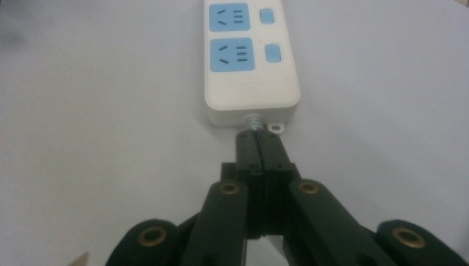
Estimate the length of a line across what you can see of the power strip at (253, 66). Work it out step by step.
Real size ≈ 7.0 cm
Edge pixels: (205, 66), (294, 66)
Size in the image = 294 − 205 = 89 px
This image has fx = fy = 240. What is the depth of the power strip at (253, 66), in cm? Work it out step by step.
Distance from the camera = focal length × real size ÷ size in the image = 240 × 7.0 ÷ 89 = 18.9 cm
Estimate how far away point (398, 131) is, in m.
0.197
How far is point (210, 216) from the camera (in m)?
0.062
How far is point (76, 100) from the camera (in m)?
0.205
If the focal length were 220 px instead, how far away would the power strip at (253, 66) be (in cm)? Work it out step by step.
Distance from the camera = focal length × real size ÷ size in the image = 220 × 7.0 ÷ 89 = 17.3 cm
